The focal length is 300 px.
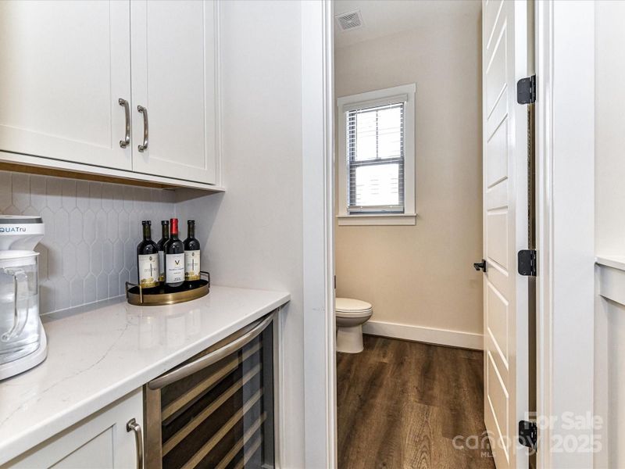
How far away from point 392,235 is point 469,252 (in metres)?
0.65

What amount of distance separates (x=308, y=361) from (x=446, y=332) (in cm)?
191

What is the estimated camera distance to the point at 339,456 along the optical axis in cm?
146

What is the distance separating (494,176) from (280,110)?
100 centimetres

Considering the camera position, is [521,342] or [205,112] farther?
[205,112]

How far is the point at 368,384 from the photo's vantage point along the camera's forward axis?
208cm

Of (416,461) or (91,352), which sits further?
(416,461)

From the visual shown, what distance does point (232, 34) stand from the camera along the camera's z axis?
133 centimetres

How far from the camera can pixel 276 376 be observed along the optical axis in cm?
121

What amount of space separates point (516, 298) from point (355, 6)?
2.46 metres

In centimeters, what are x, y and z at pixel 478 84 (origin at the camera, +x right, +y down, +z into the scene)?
(136, -123, 250)

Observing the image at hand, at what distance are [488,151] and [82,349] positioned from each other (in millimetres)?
1788

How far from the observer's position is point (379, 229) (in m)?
2.89

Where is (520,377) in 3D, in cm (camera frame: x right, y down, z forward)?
(72, 49, 105)

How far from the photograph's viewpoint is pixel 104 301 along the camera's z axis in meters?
1.19

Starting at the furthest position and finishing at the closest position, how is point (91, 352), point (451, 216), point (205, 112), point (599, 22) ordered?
1. point (451, 216)
2. point (205, 112)
3. point (599, 22)
4. point (91, 352)

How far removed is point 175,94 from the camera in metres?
1.12

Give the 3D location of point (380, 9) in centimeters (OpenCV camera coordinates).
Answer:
(55, -182, 247)

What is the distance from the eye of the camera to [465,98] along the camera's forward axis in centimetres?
255

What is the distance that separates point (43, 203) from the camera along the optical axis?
1.00 metres

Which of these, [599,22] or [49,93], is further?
[599,22]

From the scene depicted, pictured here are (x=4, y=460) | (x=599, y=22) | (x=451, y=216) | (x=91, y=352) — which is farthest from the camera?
(x=451, y=216)

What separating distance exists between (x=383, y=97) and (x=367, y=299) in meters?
1.92
